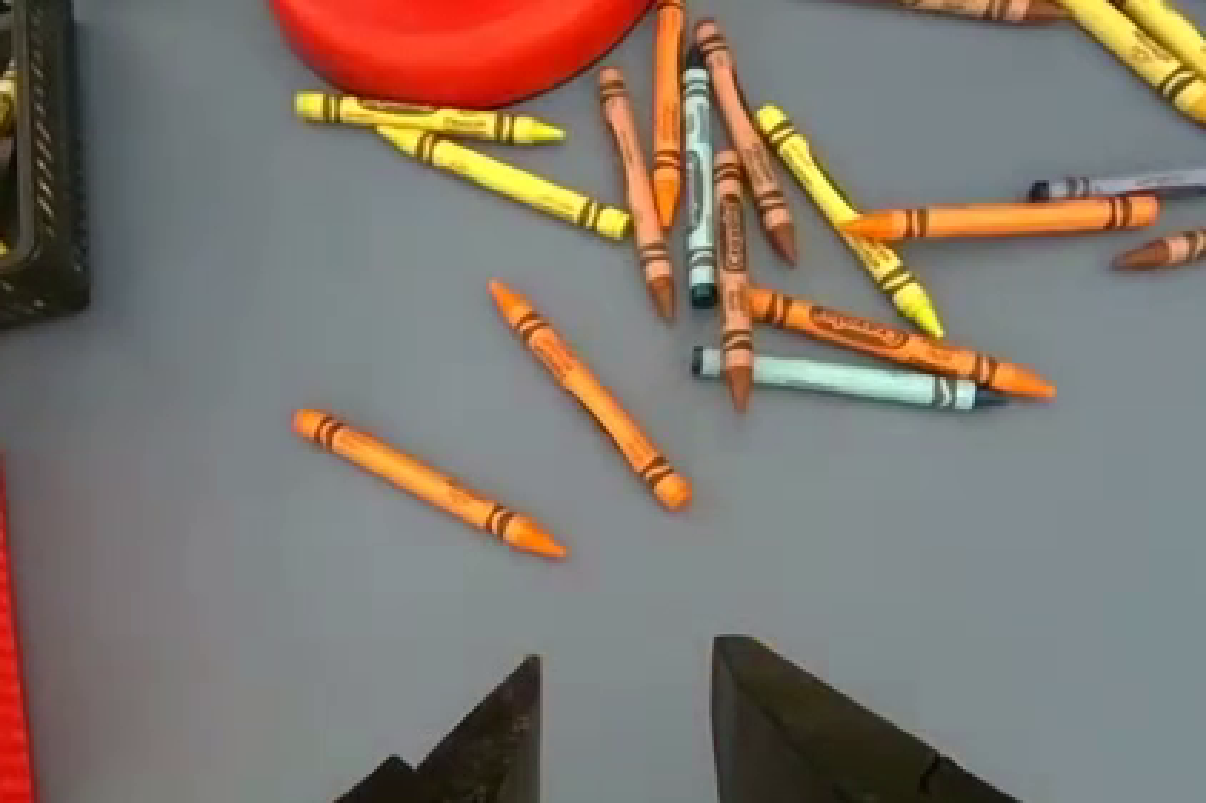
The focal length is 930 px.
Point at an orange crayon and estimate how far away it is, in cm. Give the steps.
Location: (321, 427)
Edges: (295, 415), (564, 555)
Size in pixels = sqrt((564 - 295)^2 + (555 - 415)^2) = 303 px
Actual size: about 9.4 cm
Depth = focal length * actual size / size in pixels = 930 * 9.4 / 303 = 28.9 cm
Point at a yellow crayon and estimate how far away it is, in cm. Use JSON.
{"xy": [430, 150], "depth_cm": 30.4}
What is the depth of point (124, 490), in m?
0.295
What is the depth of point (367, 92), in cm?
31.2
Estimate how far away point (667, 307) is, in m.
0.284
